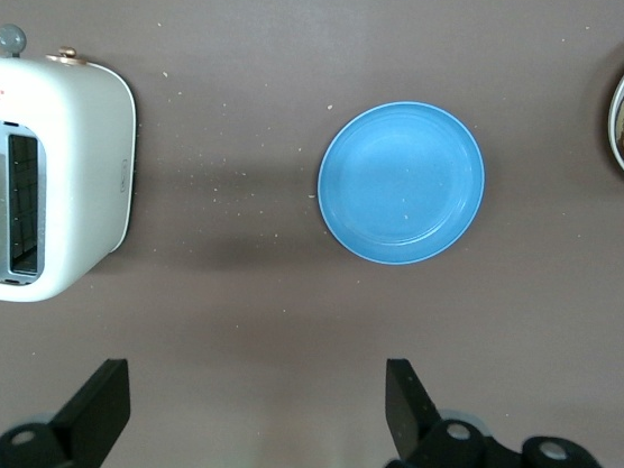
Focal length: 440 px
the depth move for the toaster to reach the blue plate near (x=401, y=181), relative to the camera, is farther
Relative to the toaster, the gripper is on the right.
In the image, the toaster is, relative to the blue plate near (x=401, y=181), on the left.
